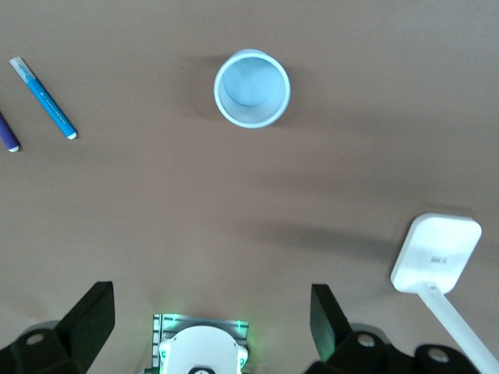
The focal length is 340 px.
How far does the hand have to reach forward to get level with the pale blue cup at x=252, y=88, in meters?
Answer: 0.343
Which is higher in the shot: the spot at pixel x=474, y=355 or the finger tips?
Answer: the finger tips
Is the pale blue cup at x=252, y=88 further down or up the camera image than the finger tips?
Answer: up
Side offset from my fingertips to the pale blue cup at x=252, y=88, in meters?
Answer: right: 0.036
